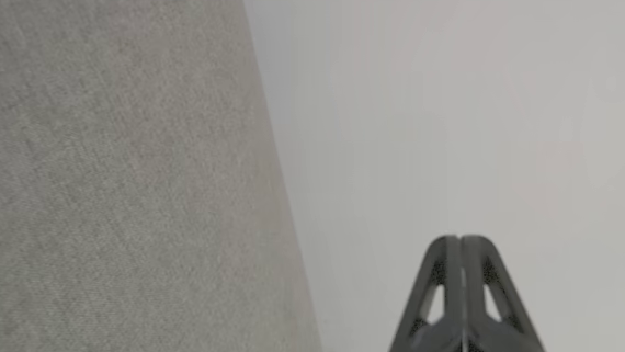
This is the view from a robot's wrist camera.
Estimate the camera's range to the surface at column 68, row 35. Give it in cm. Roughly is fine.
22
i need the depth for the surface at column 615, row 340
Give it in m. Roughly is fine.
0.71
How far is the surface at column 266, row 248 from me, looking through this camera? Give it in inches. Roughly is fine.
16
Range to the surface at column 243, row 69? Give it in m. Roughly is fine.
0.38
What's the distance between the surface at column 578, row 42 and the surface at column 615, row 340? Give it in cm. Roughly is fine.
46
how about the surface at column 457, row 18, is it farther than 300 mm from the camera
yes
